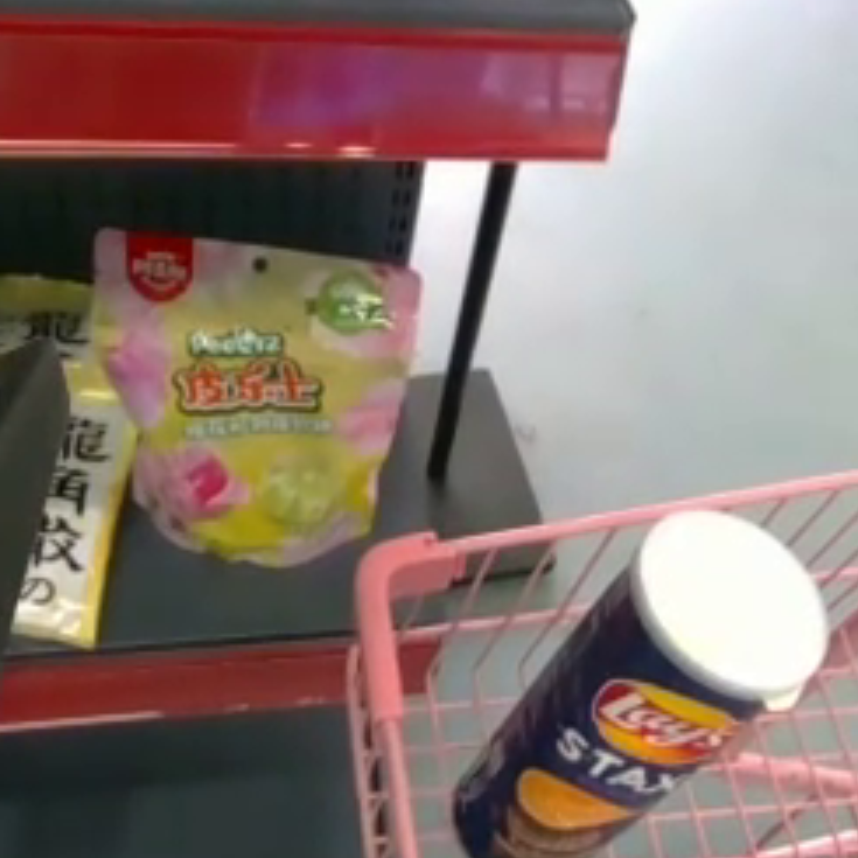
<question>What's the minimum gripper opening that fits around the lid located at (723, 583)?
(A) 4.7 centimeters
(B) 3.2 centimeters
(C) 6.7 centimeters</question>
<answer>(C)</answer>
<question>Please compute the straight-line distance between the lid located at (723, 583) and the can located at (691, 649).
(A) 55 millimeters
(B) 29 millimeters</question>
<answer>(B)</answer>
